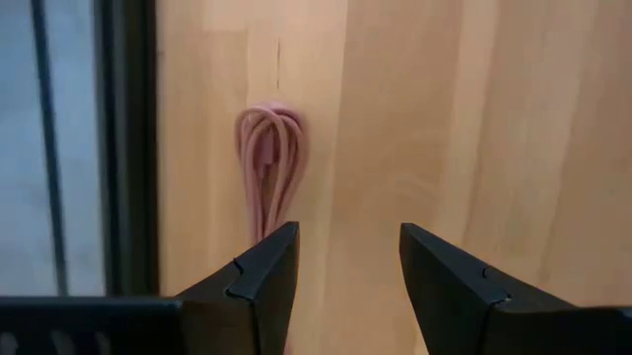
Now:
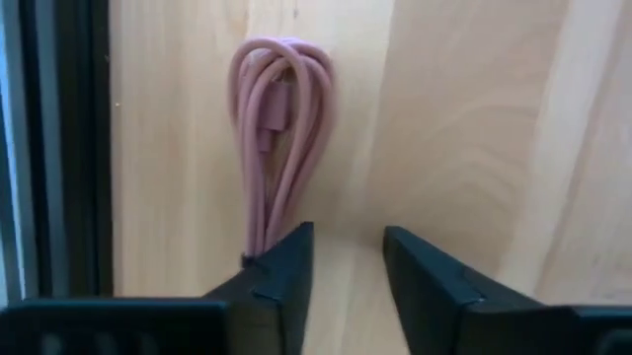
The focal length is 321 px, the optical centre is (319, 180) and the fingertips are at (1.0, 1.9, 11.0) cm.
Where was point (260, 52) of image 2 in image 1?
[253, 114]
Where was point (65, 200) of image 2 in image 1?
[130, 211]
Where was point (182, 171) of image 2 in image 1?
[206, 188]
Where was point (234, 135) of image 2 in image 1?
[240, 168]
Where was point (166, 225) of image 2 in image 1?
[196, 225]
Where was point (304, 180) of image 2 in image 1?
[289, 197]
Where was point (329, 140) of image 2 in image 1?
[305, 169]
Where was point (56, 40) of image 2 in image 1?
[127, 102]
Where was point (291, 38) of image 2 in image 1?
[274, 104]
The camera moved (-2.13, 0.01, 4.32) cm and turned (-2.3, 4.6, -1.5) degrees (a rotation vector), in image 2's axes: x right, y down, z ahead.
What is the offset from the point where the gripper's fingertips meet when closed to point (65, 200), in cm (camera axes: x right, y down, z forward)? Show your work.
Same point in image 1: (130, 211)
Lens distortion: small
Without the rotation = (130, 211) rotated by (2.3, -4.6, 1.5) degrees = (93, 194)
Disparity in x = 93 − 65 = 28 px
Pixels from centre = 93 − 319 = -226 px
Depth = (focal length × move right − pixels from centre × move ahead) / disparity = (321 × (-2.13) − (-226) × 4.32) / 28 = (-683.73 − (-976.32)) / 28 = 292.59 / 28 = 10.4 cm
Right of the camera = (x − centre x) × depth / focal length = (65 − 319) × 10.4 / 321 = -8.2 cm
Down from the camera = (y − centre y) × depth / focal length = (200 − 180) × 10.4 / 321 = 0.6 cm
Offset = (right, down, depth) − fingertips = (-8.2, 0.6, 10.4) − (1.0, 1.9, 11.0) = (-9.2, -1.3, -0.6) cm
Between the fingers? no
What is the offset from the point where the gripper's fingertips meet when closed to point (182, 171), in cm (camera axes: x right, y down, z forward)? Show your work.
Same point in image 1: (206, 188)
Lens distortion: small
Without the rotation = (206, 188) rotated by (2.3, -4.6, 1.5) degrees = (176, 172)
Disparity in x = 176 − 182 = -6 px, too small to triangulate
Estimated depth ≈ 11.3 cm
Right of the camera = (x − centre x) × depth / focal length = (182 − 319) × 11.3 / 321 = -4.8 cm
Down from the camera = (y − centre y) × depth / focal length = (171 − 180) × 11.3 / 321 = -0.3 cm
Offset = (right, down, depth) − fingertips = (-4.8, -0.3, 11.3) − (1.0, 1.9, 11.0) = (-5.8, -2.2, 0.3) cm
Between the fingers? no
